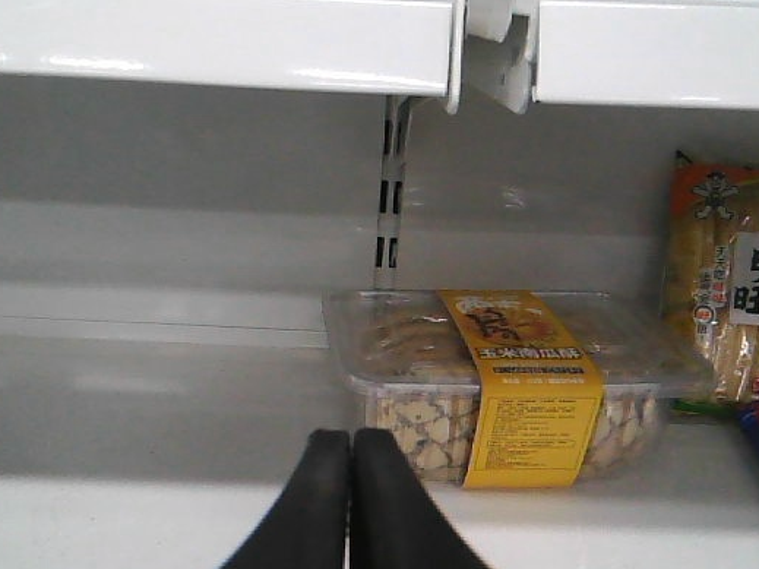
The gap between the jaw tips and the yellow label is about 32.2 cm.
